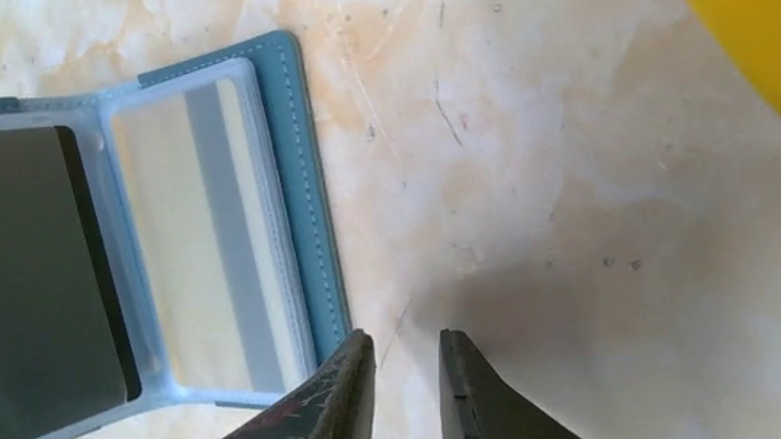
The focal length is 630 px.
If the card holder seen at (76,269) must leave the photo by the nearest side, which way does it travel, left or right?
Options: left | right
left
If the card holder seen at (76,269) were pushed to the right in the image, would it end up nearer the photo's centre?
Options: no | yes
yes
